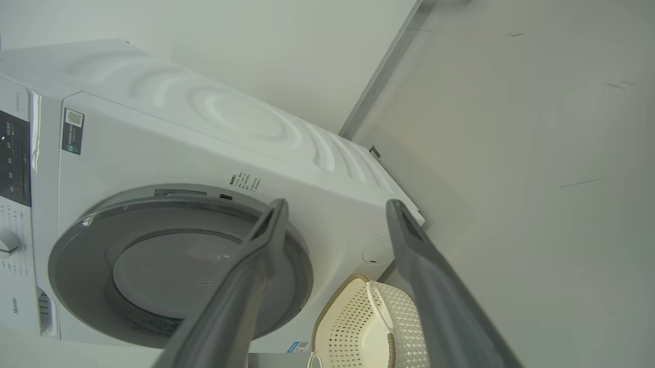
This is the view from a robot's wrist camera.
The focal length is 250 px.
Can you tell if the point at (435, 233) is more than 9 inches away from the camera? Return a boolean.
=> True
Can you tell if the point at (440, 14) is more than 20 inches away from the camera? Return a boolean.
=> True
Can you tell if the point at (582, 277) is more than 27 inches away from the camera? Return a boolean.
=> False
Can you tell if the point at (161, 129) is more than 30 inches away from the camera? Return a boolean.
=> False
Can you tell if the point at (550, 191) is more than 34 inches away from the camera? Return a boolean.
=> False
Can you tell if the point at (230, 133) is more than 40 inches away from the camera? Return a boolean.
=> False
